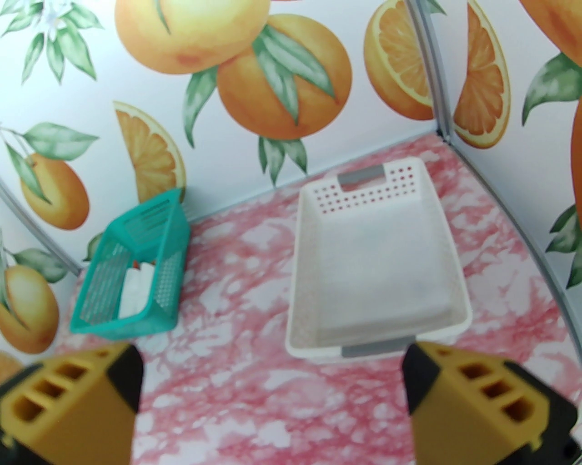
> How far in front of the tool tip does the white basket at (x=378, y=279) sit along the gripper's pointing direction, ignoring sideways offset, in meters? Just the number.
0.270
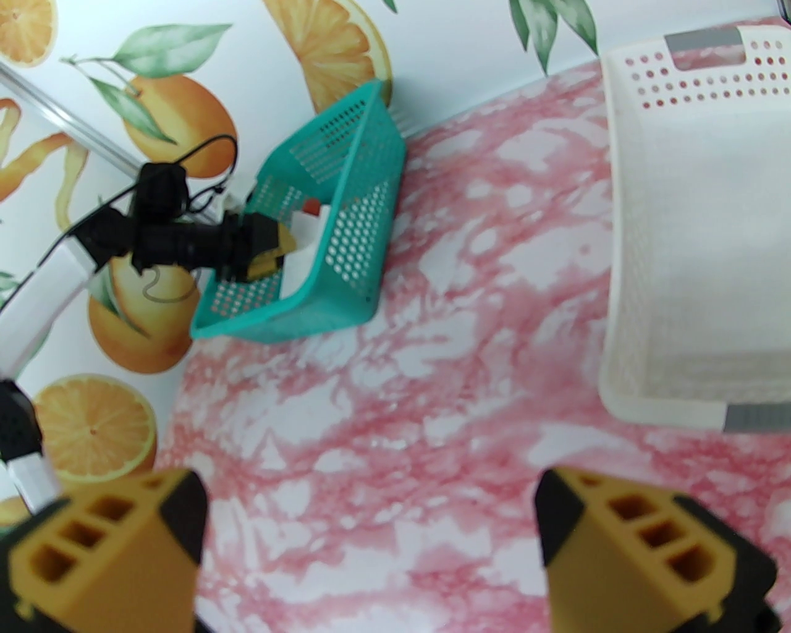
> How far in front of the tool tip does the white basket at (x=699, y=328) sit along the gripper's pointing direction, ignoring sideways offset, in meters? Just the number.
0.106
